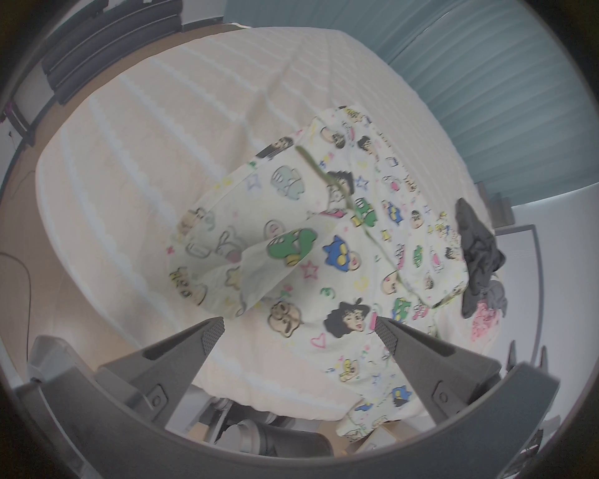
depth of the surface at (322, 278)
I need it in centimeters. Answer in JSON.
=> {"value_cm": 20.0}
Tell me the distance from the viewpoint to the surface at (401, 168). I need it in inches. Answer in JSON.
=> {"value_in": 12.6}
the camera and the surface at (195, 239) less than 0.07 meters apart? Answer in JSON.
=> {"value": false}
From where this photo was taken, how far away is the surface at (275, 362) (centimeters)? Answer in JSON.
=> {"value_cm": 16.1}
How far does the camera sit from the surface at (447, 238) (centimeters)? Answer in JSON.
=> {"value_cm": 35.2}
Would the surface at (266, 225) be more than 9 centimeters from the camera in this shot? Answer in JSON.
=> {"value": true}
